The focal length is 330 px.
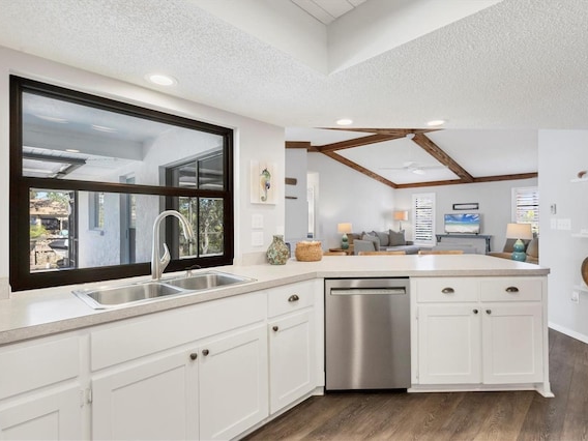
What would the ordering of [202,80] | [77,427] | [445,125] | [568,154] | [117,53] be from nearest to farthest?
[77,427]
[117,53]
[202,80]
[445,125]
[568,154]

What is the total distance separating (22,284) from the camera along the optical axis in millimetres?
1679

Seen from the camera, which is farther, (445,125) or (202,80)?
(445,125)

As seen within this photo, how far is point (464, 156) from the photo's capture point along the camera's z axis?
7.42 metres

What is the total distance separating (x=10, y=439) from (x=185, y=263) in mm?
1303

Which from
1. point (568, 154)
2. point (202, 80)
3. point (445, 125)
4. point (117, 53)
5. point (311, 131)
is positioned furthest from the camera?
point (311, 131)

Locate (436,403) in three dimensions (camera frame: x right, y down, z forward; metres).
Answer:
(0.95, 1.22, 2.15)

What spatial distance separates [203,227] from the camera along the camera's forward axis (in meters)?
2.54

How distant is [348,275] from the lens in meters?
2.22

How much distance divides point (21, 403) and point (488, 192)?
388 inches

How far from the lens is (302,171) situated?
700 centimetres

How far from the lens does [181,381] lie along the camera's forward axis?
5.07 ft

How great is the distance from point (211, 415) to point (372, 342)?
1.12 meters

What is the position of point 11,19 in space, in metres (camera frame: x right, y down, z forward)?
(-1.14, -0.82, 1.39)

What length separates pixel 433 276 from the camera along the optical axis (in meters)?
2.22

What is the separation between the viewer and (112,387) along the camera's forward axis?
52.6 inches

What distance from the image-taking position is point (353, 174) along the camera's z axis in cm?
915

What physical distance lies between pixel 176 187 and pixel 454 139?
6.00 meters

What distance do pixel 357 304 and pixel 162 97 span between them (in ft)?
6.15

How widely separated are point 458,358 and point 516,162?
6697 mm

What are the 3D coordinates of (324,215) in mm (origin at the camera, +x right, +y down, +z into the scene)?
(803, -118, 8457)

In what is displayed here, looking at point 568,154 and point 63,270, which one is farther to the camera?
point 568,154

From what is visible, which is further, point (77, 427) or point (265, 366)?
point (265, 366)
